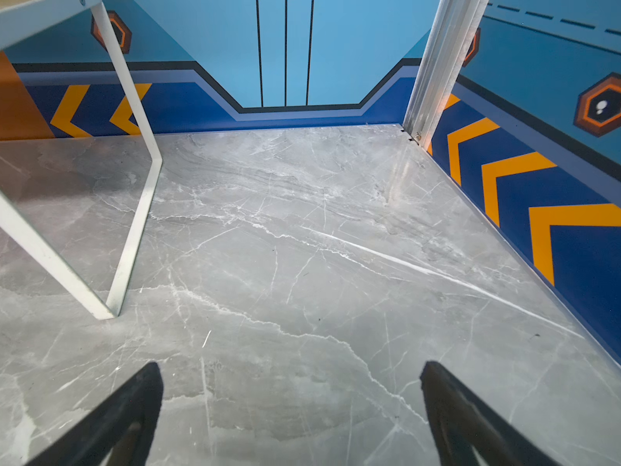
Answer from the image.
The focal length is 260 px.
I want to know how far pixel <124, 101> is from the camera.
A: 0.194 metres
B: 0.104 metres
C: 0.361 metres
Answer: C
I want to know how far pixel <61, 233> is from the camera.
A: 0.232 metres
B: 0.443 metres
C: 0.121 metres
Answer: A
I want to know how far pixel <602, 355> is from the camera.
A: 0.620 metres
B: 0.205 metres
C: 0.356 metres
Answer: B
I want to know how far pixel <338, 322> is from the camera.
A: 0.051 metres
B: 0.201 metres
C: 0.101 metres
Answer: B
I want to know how far pixel <108, 158> is from the camera.
A: 0.219 metres
B: 0.315 metres
Answer: B
I want to know how far pixel <82, 256> is from the camera.
A: 0.218 metres
B: 0.135 metres
Answer: A
What depth does the camera see pixel <375, 429> at?
A: 0.070 metres
B: 0.160 metres
C: 0.106 metres
Answer: B
